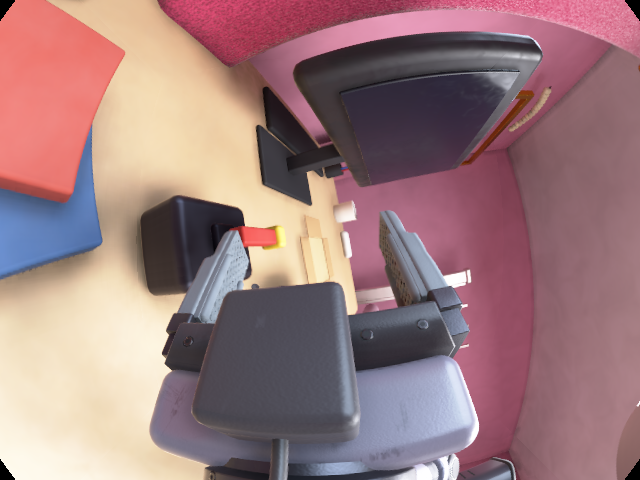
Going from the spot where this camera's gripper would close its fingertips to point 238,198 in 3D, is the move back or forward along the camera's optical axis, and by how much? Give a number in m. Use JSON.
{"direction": "forward", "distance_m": 0.187}

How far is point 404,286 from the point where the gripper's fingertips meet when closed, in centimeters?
7.4

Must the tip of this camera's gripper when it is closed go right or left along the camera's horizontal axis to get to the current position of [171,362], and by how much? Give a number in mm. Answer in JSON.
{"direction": "left", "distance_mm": 43}

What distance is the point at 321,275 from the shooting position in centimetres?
66.1

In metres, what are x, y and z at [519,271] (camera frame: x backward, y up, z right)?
(-1.985, -0.363, 2.298)

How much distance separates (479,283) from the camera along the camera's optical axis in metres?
2.14

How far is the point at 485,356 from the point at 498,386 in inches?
23.50

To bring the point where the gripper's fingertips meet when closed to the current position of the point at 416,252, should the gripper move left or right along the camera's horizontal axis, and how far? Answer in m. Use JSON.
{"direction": "right", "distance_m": 0.054}

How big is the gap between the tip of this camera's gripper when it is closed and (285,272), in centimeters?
31.1

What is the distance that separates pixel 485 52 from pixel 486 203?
2561 mm

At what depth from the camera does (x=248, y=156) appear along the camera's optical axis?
15.50 inches

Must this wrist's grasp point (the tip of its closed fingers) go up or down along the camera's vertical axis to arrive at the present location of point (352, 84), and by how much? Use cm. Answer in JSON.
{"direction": "up", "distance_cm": 19.6}

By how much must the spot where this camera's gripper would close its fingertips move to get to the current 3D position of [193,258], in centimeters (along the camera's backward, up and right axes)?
(-0.3, -1.6, -9.0)

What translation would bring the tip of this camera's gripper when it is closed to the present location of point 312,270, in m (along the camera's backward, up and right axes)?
(-0.430, -0.079, -0.012)

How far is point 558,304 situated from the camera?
1.40 meters

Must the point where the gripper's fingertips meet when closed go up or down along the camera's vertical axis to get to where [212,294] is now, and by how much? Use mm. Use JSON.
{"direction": "down", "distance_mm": 28}

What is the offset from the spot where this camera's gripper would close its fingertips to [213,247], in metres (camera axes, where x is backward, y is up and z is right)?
(-0.023, -0.008, -0.082)

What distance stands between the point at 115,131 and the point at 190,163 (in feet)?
0.36

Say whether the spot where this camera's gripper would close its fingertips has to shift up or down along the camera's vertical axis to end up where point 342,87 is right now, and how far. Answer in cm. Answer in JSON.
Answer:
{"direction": "up", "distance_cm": 19.3}

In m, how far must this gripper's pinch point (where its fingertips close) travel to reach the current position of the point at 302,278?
0.39
